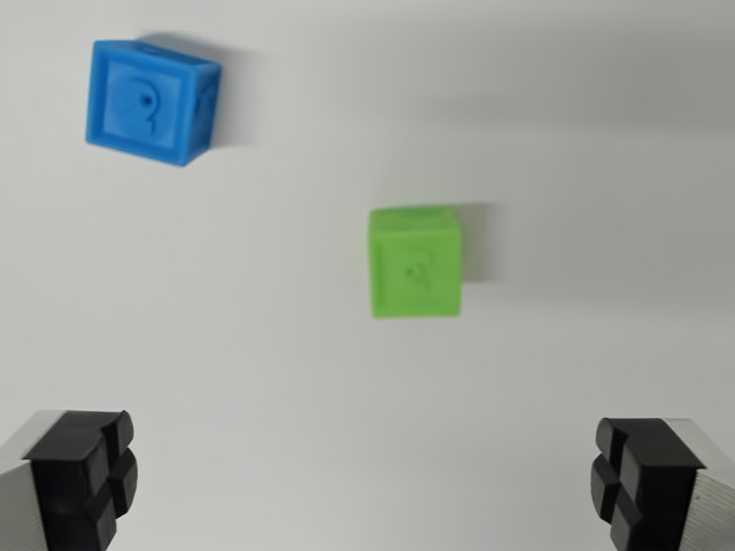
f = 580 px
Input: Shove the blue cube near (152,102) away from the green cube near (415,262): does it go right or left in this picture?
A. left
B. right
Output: A
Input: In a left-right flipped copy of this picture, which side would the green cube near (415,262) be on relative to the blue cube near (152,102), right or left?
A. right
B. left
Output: B
